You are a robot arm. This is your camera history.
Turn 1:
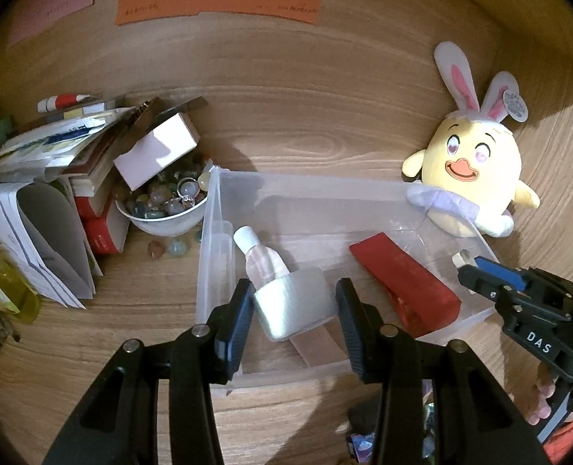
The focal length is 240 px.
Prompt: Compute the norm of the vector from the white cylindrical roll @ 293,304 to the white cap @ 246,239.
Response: 12.7 centimeters.

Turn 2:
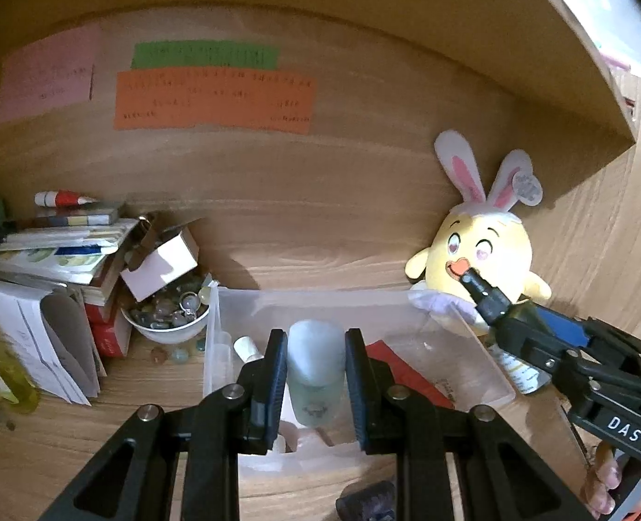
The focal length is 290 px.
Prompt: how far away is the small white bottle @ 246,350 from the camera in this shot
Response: 26.3 centimeters.

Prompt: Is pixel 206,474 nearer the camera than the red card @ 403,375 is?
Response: Yes.

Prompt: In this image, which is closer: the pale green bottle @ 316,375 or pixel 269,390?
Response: Pixel 269,390.

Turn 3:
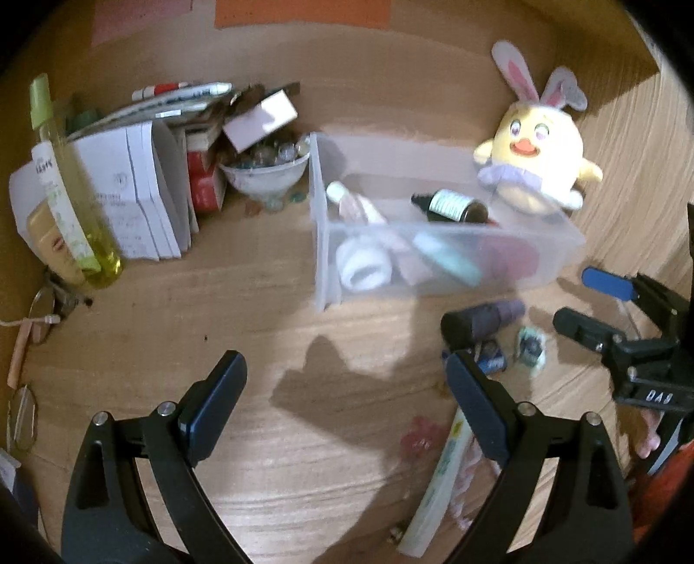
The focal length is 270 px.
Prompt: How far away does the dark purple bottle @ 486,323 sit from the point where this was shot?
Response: 17.1 centimeters.

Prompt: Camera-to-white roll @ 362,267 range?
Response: 17.1 centimeters.

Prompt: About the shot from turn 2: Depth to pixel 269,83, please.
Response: 24.0 centimeters.

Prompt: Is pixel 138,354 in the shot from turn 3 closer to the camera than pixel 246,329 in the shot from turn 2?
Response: Yes.

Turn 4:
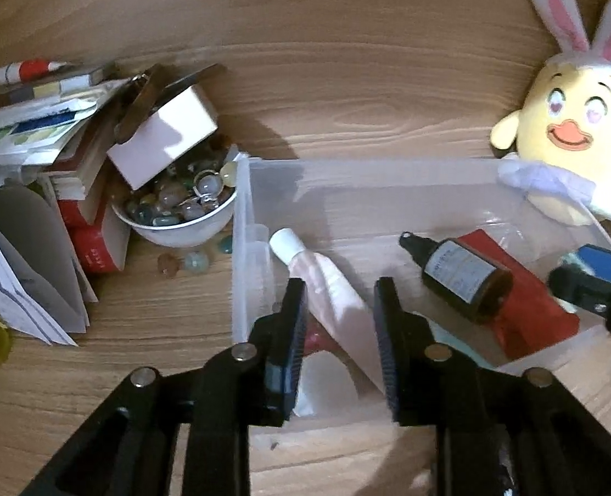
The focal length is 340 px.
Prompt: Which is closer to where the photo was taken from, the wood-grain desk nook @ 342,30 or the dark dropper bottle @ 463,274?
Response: The dark dropper bottle.

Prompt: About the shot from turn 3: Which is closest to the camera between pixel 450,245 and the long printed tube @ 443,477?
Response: The long printed tube @ 443,477.

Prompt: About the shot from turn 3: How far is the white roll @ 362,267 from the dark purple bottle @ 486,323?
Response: 9.8 centimeters.

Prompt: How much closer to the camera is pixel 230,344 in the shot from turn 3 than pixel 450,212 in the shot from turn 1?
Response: 6.4 centimeters.

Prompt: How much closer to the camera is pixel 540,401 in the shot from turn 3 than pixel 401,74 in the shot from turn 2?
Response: 11.9 centimeters.

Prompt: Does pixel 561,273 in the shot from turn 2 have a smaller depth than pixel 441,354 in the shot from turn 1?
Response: No.

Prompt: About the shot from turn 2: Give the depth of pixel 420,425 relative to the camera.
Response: 6.3 centimeters.

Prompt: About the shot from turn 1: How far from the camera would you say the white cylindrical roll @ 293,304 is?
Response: 9.7 centimeters.

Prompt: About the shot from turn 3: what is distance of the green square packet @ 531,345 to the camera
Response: 17.2 centimeters.

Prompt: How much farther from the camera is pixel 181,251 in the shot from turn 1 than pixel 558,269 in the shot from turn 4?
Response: 7.3 centimeters.

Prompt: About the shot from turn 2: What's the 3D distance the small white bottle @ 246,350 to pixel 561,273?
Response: 41.1 centimeters.

